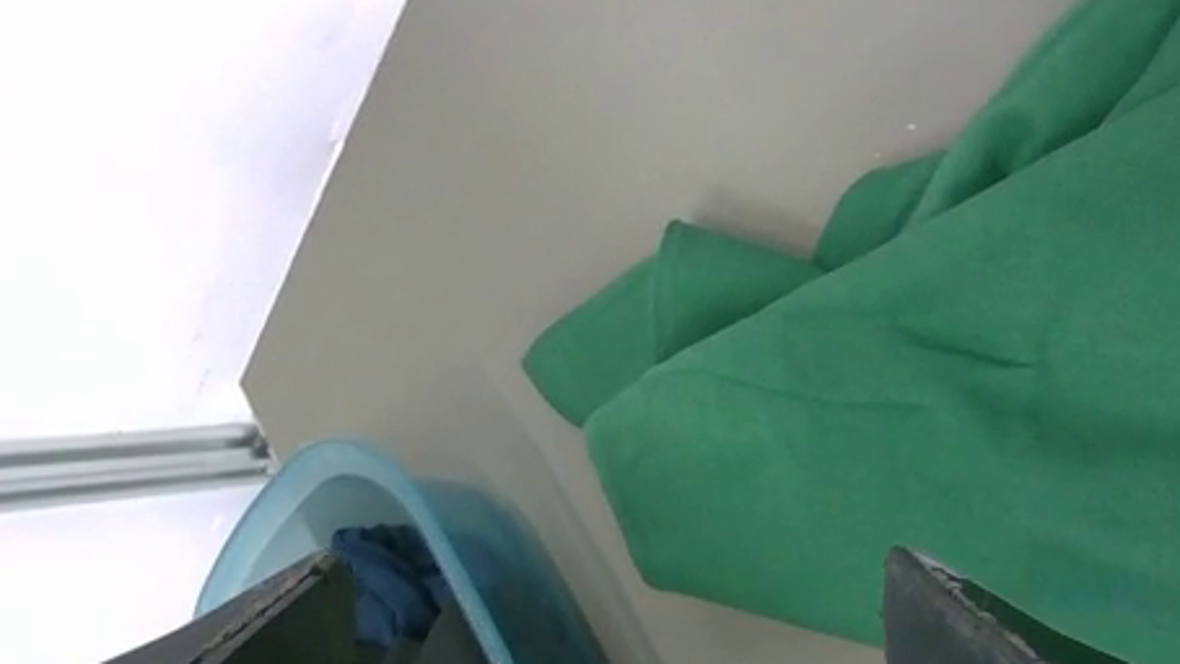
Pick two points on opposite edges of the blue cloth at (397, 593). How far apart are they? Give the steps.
True size ≈ 5.6 cm
Endpoints: (380, 527), (410, 639)
Size in the image = √((410 − 380)² + (639 − 527)²) = 116 px
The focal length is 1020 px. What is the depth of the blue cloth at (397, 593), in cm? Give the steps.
Distance = focal length × true size / size in the image = 1020 × 5.6 / 116 = 49.2 cm
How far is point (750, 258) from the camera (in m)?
0.333
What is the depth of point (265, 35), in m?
0.468
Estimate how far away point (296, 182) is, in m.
0.542
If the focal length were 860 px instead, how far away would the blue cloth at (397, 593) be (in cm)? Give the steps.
Distance = focal length × true size / size in the image = 860 × 5.6 / 116 = 41.5 cm
